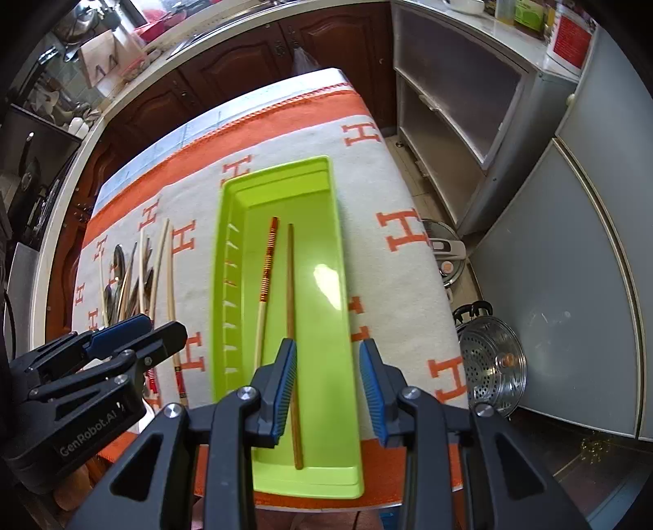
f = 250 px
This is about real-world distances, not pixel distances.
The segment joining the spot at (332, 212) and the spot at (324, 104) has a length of 21 centimetres.
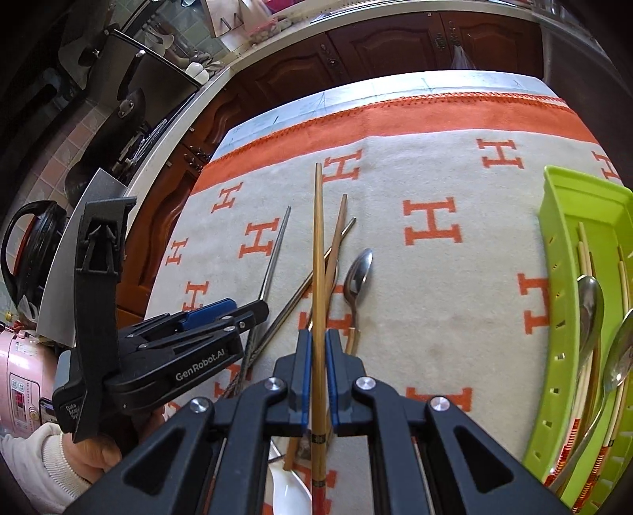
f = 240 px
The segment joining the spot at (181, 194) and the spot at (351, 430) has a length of 59 centimetres.
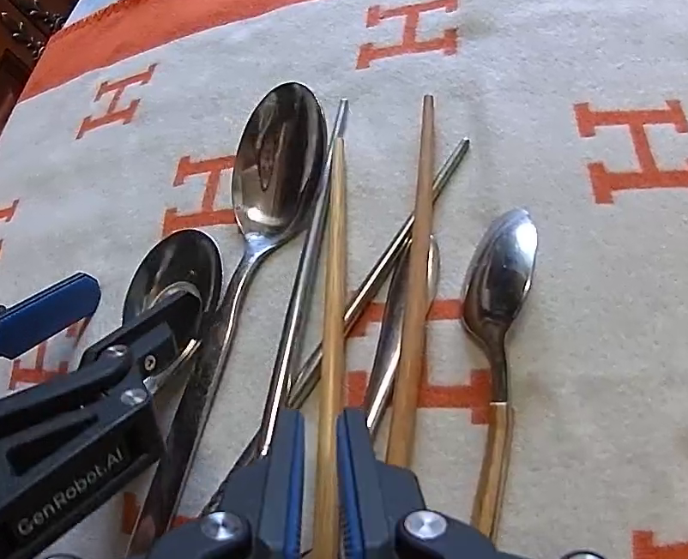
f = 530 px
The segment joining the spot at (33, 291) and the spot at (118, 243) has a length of 6 centimetres.
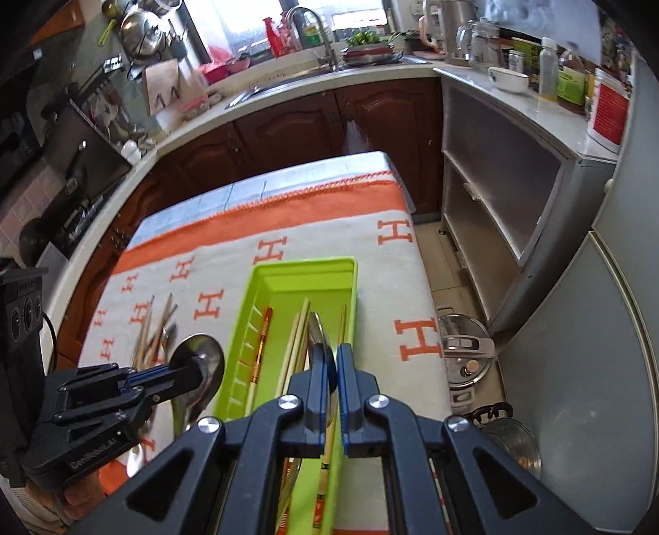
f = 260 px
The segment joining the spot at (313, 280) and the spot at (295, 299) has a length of 3 centimetres.
